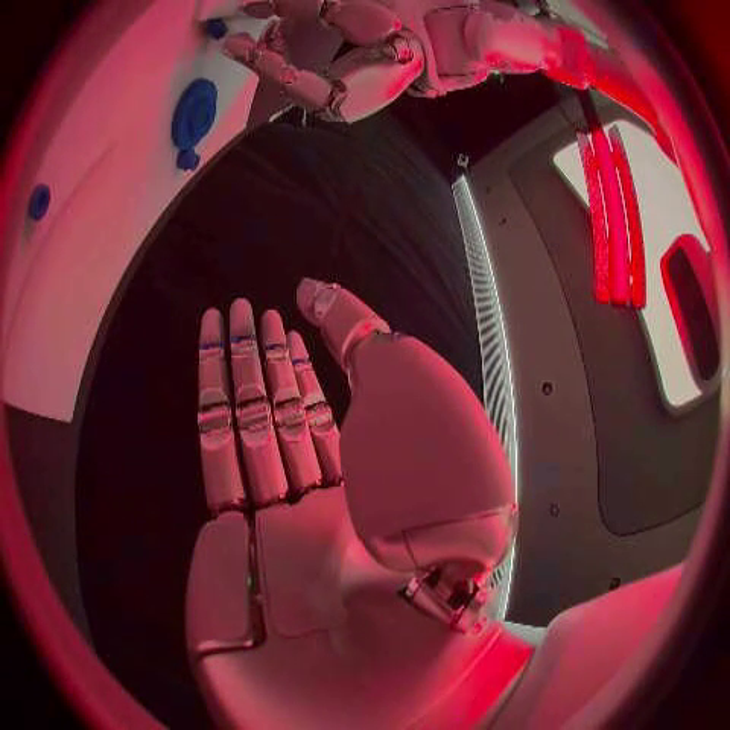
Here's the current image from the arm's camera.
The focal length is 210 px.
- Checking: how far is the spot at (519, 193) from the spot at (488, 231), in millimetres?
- Estimated: 483 mm.
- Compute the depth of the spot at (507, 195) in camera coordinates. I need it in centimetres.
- 154.4 cm from the camera.
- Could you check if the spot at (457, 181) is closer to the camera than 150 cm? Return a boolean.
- false
